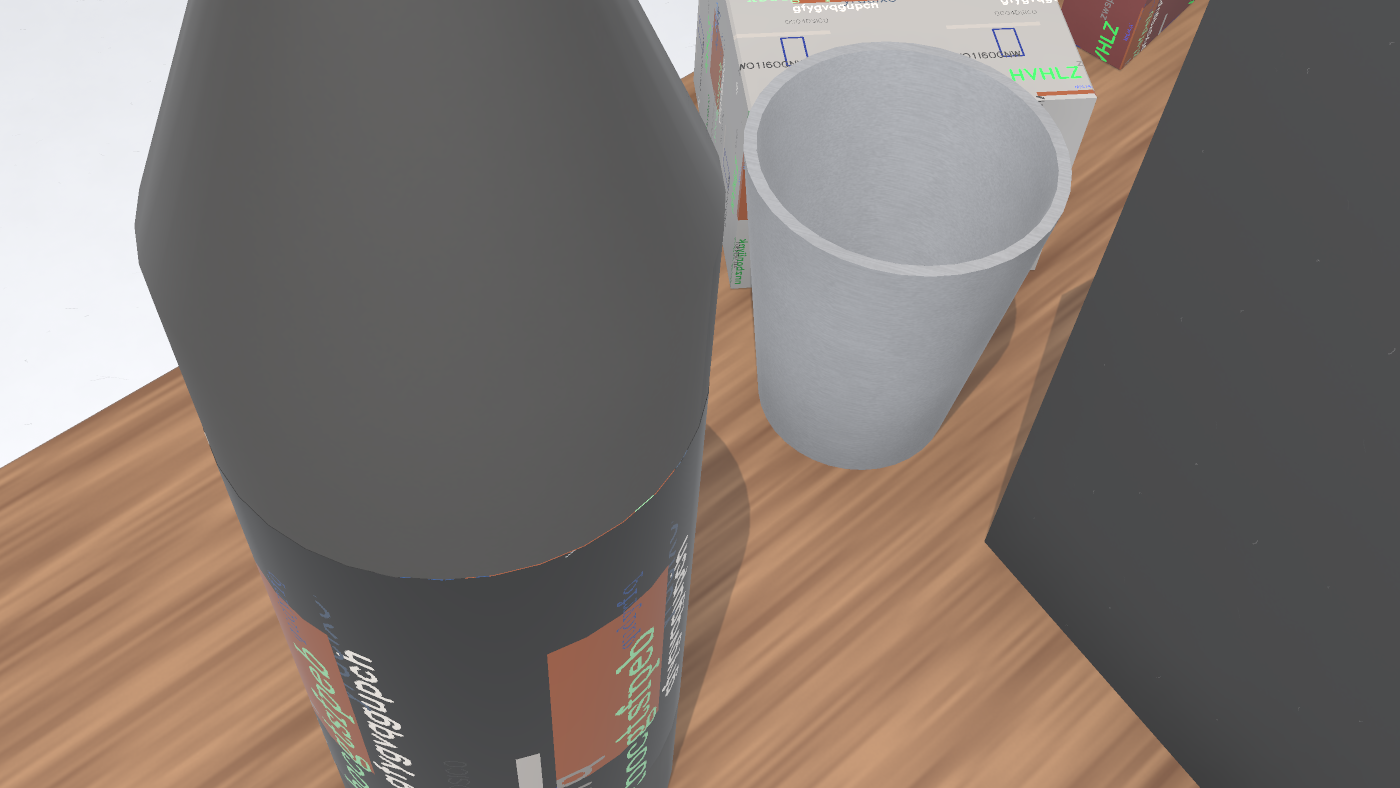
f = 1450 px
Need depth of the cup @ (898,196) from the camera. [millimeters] 383 millimeters
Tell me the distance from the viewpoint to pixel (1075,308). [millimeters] 429 millimeters
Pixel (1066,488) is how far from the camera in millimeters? 336 millimeters
